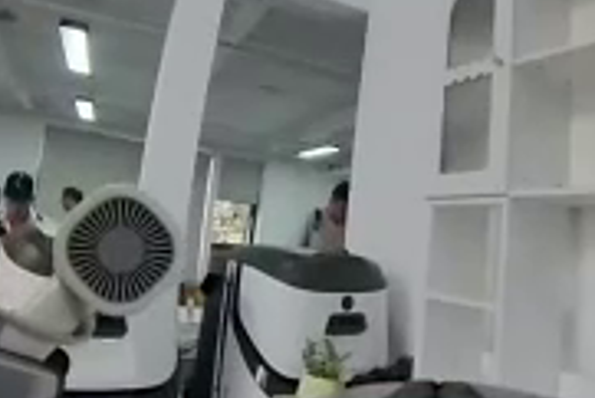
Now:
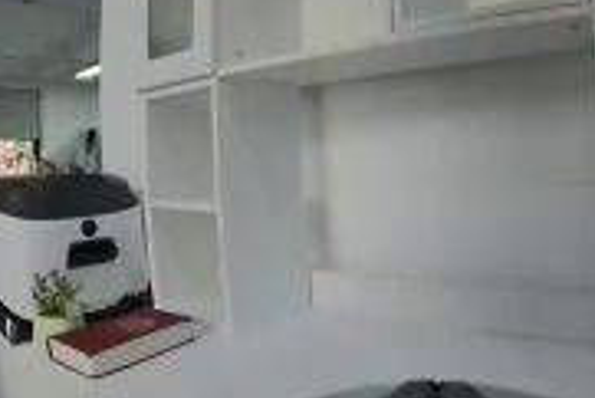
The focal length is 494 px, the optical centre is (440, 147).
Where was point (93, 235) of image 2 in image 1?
[349, 309]
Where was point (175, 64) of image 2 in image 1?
[466, 180]
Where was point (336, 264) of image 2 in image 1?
[580, 367]
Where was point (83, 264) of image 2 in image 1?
[339, 334]
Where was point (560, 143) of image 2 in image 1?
out of view
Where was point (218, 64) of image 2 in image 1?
[510, 186]
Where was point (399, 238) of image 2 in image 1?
out of view
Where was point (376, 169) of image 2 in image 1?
out of view
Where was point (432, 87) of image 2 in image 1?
out of view
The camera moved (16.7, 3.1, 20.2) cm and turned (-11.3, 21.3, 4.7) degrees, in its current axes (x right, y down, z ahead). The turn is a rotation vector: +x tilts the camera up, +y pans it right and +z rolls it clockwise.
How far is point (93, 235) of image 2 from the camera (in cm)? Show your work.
Match in image 1: (349, 309)
Lens distortion: too large to triangulate
Estimated depth ~ 128.2 cm
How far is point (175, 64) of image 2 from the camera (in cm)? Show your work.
Match in image 1: (466, 180)
Lens distortion: too large to triangulate
Estimated depth ~ 94.1 cm
